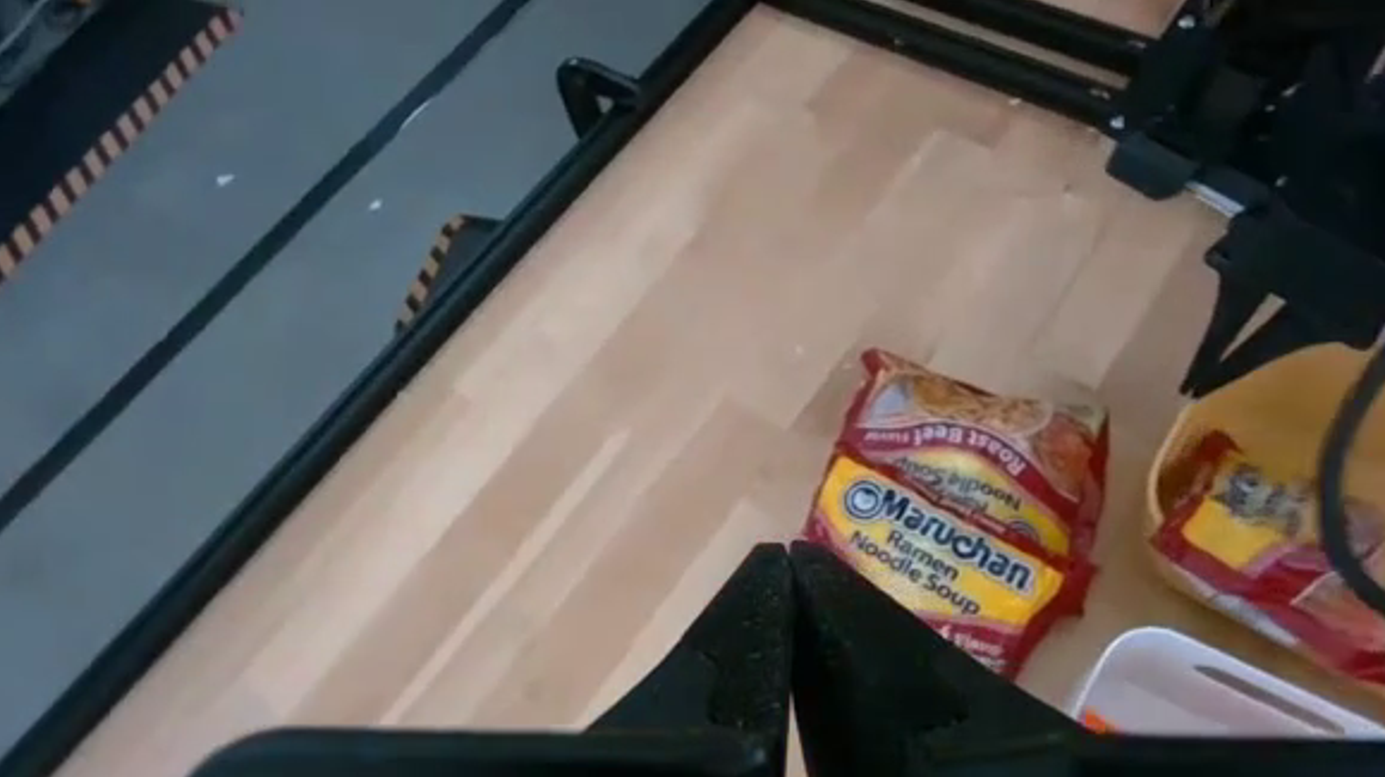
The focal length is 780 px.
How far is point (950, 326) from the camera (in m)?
0.495
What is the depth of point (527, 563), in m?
0.492
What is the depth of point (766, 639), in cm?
7.5
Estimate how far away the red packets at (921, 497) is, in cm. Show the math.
True size ≈ 14.4 cm
Edges: (829, 466), (1090, 555)
Apparent size = √((1090 − 829)² + (555 − 466)²) = 276 px
Distance from the camera = focal length × true size / apparent size = 780 × 14.4 / 276 = 40.7 cm
